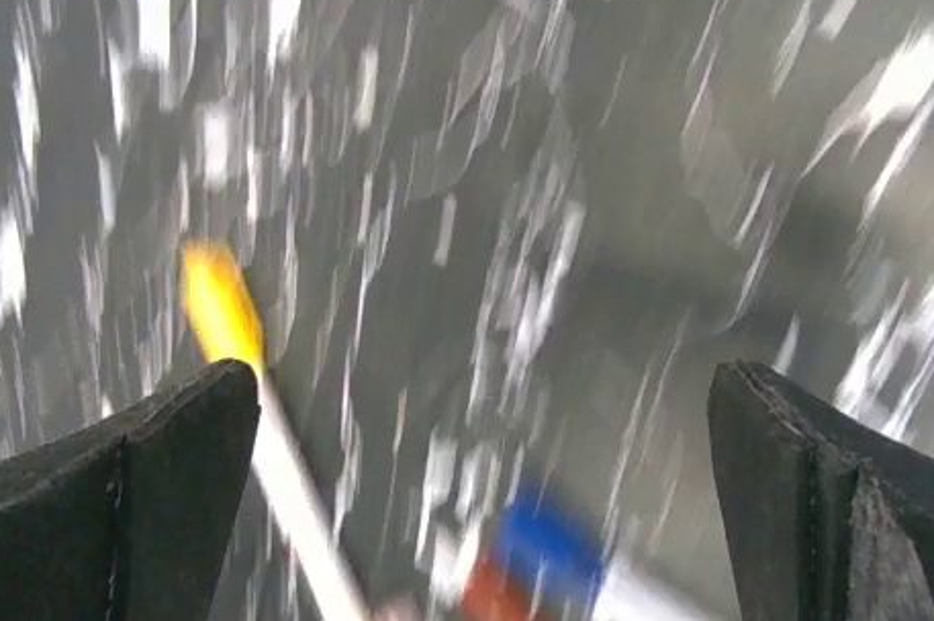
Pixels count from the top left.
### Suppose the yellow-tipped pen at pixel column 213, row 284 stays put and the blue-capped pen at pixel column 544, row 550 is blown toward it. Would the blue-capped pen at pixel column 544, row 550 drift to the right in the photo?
No

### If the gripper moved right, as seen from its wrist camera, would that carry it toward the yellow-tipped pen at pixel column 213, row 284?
No

